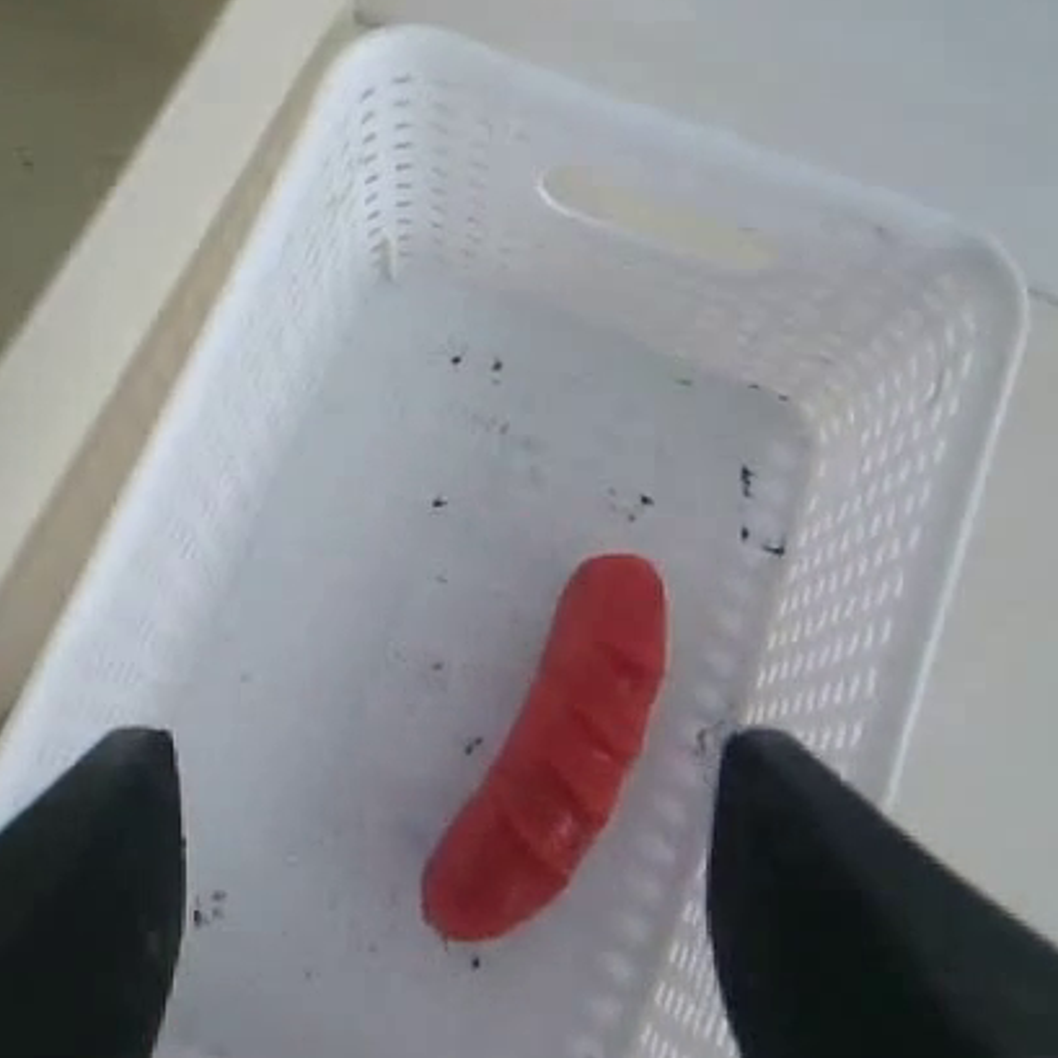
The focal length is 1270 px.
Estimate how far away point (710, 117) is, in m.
0.33
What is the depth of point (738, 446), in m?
0.32
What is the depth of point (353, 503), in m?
0.31
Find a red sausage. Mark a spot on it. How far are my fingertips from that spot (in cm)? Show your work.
Where the fingertips would meet: pixel (458, 824), depth ≈ 12.0 cm
Red sausage: pixel (526, 829), depth ≈ 28.0 cm
Forward = object depth − fingertip depth = 28.0 − 12.0 = 16.0 cm
Right of the fingertips ≈ 1.7 cm
Down from the fingertips ≈ 4.6 cm
Total distance = √(forward² + right² + down²) = √(16.0² + 1.7² + 4.6²) = 16.7 cm
